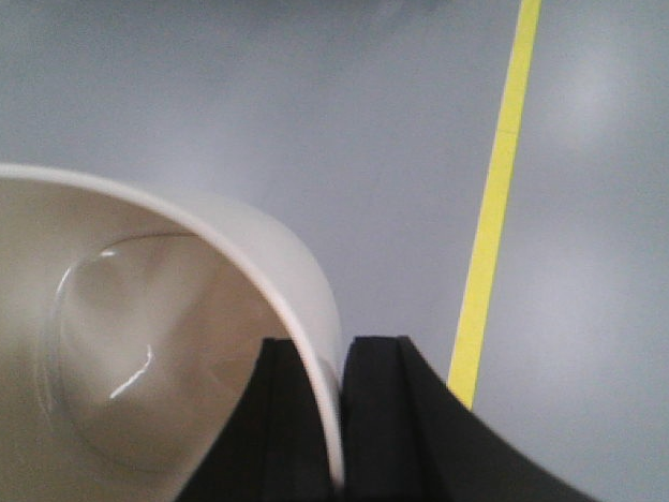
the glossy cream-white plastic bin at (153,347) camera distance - 0.6 feet.
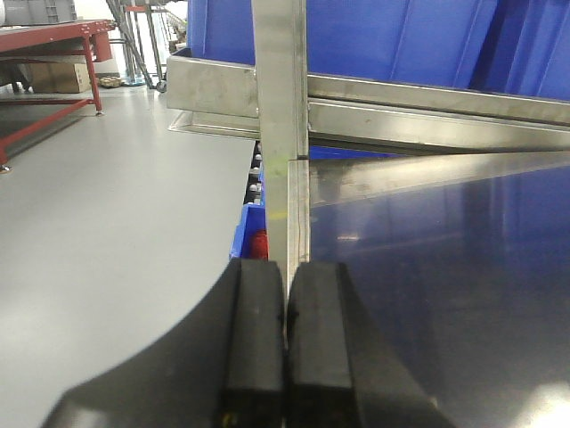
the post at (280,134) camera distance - 1.9 feet.
